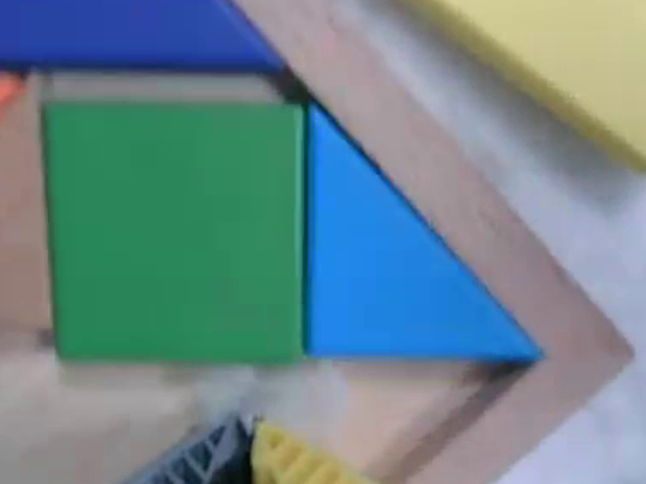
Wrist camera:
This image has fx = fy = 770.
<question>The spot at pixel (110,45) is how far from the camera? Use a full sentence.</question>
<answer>Relative to the camera, the spot at pixel (110,45) sits at a depth of 102 millimetres.</answer>
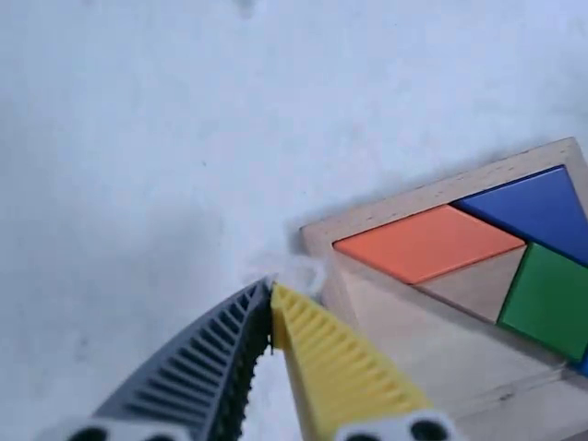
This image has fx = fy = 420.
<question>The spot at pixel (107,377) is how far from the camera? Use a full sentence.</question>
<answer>Relative to the camera, the spot at pixel (107,377) sits at a depth of 163 millimetres.</answer>
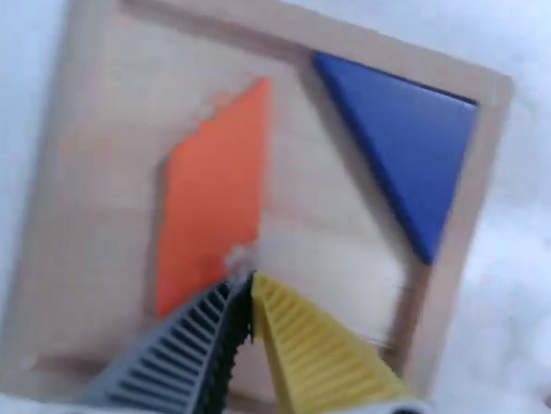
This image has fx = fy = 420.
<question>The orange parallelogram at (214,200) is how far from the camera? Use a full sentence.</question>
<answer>Relative to the camera, the orange parallelogram at (214,200) sits at a depth of 121 millimetres.</answer>
